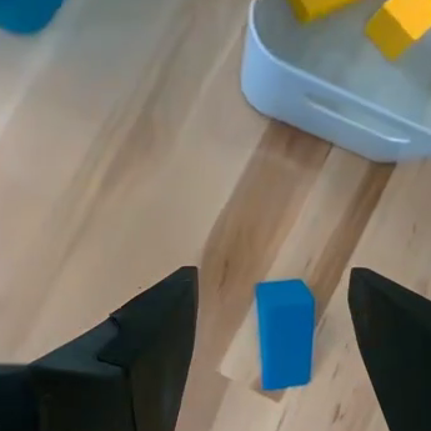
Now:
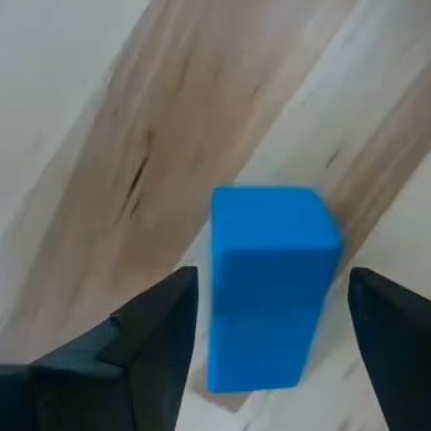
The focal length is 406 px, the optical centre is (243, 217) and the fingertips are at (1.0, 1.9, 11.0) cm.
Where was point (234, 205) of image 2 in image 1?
[265, 289]
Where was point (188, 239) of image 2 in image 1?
[246, 310]
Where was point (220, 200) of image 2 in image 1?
[259, 288]
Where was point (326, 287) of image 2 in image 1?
[313, 328]
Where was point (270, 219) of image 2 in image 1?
[284, 293]
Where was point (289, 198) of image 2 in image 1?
[290, 284]
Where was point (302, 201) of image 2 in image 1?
[296, 285]
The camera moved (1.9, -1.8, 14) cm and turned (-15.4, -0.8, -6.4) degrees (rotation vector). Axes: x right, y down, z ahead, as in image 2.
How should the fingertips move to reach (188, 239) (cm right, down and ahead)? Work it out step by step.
Same point in image 1: (246, 310)
Lens distortion: small
Corrected for the turn = (246, 310) rotated by (15.4, 0.8, 6.4) degrees = (247, 200)
Parallax in x = 247 - 188 = 59 px
Pixels from centre = 247 - 243 = 4 px
Depth = (focal length * move right - pixels from centre * move ahead) / parallax = (406 * 1.9 - 4 * 14) / 59 = (771.4 - 56) / 59 = 715.4 / 59 = 12.1 cm
Right of the camera = (x - centre x) * depth / focal length = (188 - 243) * 12.1 / 406 = -1.6 cm
Down from the camera = (y - centre y) * depth / focal length = (239 - 217) * 12.1 / 406 = 0.7 cm
Offset = (right, down, depth) - fingertips = (-1.6, 0.7, 12.1) - (1.0, 1.9, 11.0) = (-2.6, -1.2, 1.1) cm
If I closed now, would that point be between the fingertips? maybe
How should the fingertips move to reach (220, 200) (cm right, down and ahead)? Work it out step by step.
Same point in image 1: (259, 288)
Lens distortion: small
Corrected for the turn = (259, 288) rotated by (15.4, 0.8, 6.4) degrees = (263, 180)
Parallax in x = 263 - 220 = 43 px
Pixels from centre = 263 - 243 = 20 px
Depth = (focal length * move right - pixels from centre * move ahead) / parallax = (406 * 1.9 - 20 * 14) / 43 = (771.4 - 280) / 43 = 491.4 / 43 = 11.4 cm
Right of the camera = (x - centre x) * depth / focal length = (220 - 243) * 11.4 / 406 = -0.6 cm
Down from the camera = (y - centre y) * depth / focal length = (200 - 217) * 11.4 / 406 = -0.5 cm
Offset = (right, down, depth) - fingertips = (-0.6, -0.5, 11.4) - (1.0, 1.9, 11.0) = (-1.6, -2.4, 0.4) cm
If I closed now, would that point be between the fingertips? no
